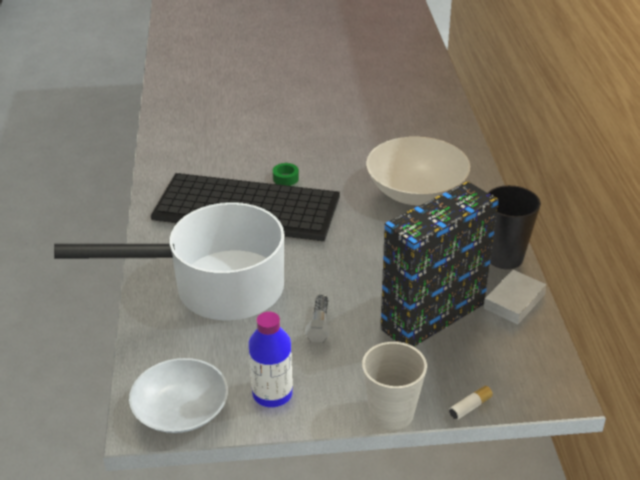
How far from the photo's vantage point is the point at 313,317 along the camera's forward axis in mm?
1407

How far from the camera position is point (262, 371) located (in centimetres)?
125.7

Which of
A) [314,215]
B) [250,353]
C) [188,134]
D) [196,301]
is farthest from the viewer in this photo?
[188,134]

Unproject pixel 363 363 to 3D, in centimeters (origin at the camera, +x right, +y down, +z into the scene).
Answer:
(5.6, 15.8, 123.1)

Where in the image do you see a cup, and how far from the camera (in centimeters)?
(513, 227), 145.7 centimeters

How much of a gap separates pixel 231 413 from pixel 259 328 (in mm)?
139

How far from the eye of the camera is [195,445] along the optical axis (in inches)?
49.12

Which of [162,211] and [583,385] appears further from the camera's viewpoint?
[162,211]

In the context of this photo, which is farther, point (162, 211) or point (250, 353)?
point (162, 211)

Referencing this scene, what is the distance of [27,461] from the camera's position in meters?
2.036

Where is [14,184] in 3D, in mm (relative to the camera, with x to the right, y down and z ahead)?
(-905, -164, 2849)

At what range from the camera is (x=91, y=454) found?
6.724ft

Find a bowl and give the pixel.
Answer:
(178, 395)

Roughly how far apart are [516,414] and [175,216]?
26.12 inches

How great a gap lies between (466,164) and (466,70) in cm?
104.1

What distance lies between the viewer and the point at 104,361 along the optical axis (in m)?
2.268

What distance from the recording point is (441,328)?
140.9cm

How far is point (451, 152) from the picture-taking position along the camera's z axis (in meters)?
1.705

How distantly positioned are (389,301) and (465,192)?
0.614 ft
